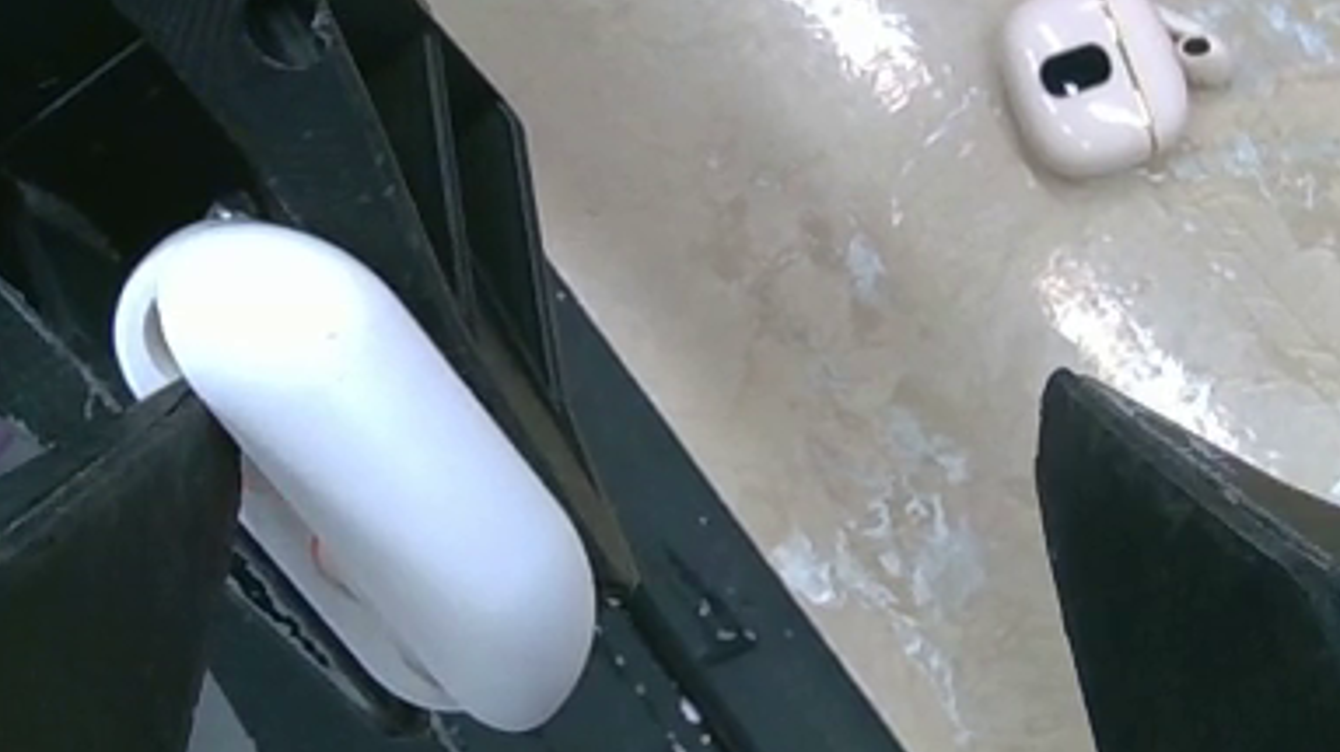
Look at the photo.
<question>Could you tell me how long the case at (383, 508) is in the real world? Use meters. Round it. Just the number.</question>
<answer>0.07</answer>
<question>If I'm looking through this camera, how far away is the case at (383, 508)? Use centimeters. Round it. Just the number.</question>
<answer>14</answer>
